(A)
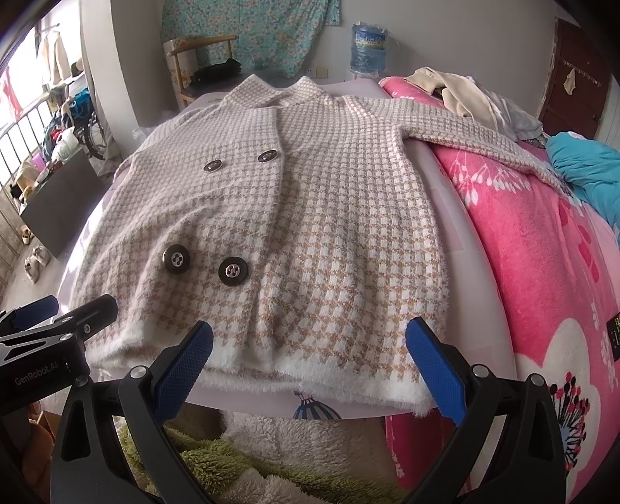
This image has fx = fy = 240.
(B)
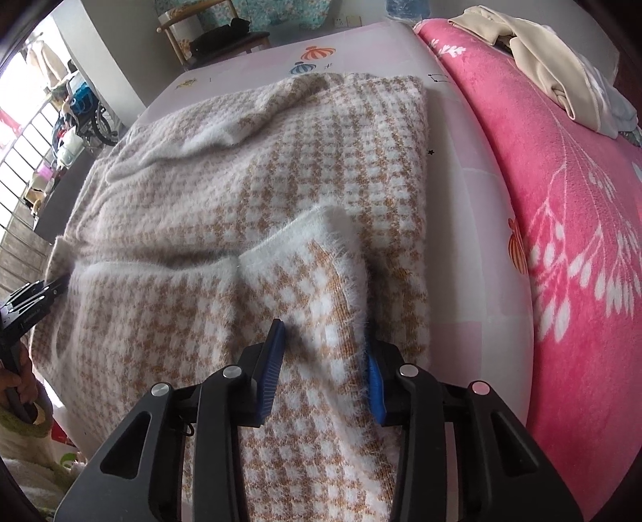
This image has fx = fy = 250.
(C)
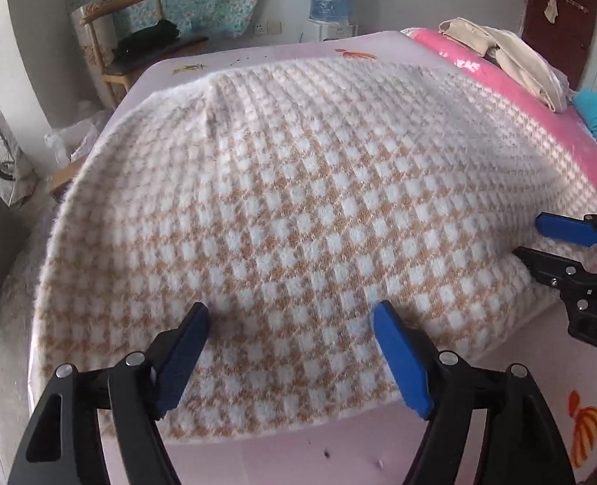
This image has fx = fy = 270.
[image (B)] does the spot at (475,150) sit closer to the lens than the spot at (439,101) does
Yep.

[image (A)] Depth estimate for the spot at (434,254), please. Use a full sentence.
The camera is separated from the spot at (434,254) by 8.0 inches.

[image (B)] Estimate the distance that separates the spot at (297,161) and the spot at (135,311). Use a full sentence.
Measured in 3D, the distance from the spot at (297,161) to the spot at (135,311) is 5.7 inches.

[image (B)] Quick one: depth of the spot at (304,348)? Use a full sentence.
The z-distance from the camera to the spot at (304,348) is 4.3 inches.

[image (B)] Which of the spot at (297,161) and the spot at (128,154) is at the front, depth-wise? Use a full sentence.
Comparing the spot at (297,161) with the spot at (128,154), the nearer to the camera is the spot at (297,161).

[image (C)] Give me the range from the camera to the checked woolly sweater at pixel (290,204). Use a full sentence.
The image puts the checked woolly sweater at pixel (290,204) at a depth of 4.9 inches.

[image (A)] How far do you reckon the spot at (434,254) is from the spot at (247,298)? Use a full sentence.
The direct distance between the spot at (434,254) and the spot at (247,298) works out to 6.9 inches.

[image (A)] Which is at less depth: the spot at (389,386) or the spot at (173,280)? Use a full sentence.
Comparing the spot at (389,386) with the spot at (173,280), the nearer to the camera is the spot at (389,386).

